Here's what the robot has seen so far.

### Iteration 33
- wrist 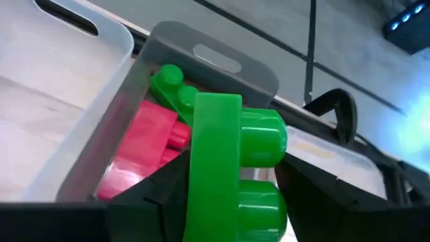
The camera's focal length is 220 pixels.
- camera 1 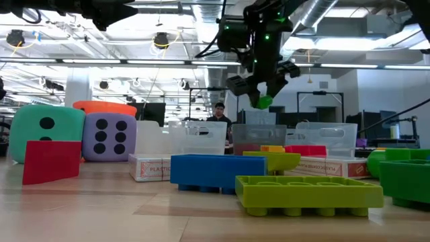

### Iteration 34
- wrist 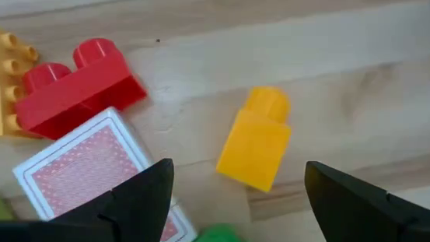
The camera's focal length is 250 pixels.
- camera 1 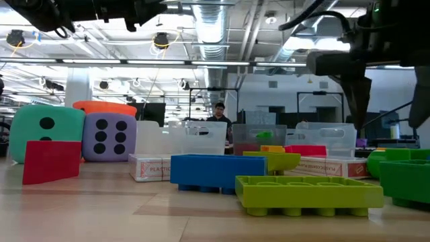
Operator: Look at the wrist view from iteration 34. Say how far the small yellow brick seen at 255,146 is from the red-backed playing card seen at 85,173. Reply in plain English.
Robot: Going straight from the small yellow brick seen at 255,146 to the red-backed playing card seen at 85,173 covers 9.6 centimeters.
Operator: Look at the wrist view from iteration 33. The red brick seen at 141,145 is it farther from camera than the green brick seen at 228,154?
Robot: yes
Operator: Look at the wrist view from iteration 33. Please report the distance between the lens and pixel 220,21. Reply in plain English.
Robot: The depth at pixel 220,21 is 166.3 centimeters.
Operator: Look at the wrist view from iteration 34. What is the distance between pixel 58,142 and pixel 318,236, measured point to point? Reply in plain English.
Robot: Pixel 58,142 and pixel 318,236 are 16.6 centimeters apart.
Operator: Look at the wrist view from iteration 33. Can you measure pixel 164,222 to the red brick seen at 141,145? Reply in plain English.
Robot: In the real scene, pixel 164,222 and the red brick seen at 141,145 are separated by 14.7 centimeters, point to point.
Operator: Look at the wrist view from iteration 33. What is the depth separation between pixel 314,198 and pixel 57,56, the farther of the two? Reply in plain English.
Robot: Depth-wise, pixel 57,56 exceeds pixel 314,198 by 16.9 centimeters.
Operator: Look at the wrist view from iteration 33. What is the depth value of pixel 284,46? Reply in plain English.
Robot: Measured from the camera, pixel 284,46 is 183.0 centimeters away.
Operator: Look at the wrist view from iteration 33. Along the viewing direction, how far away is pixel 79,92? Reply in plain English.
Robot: From the lens, pixel 79,92 is about 23.4 centimeters away.
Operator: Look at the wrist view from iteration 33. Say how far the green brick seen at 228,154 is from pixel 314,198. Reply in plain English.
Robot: Taking depth into account, the green brick seen at 228,154 and pixel 314,198 are 3.2 centimeters apart.
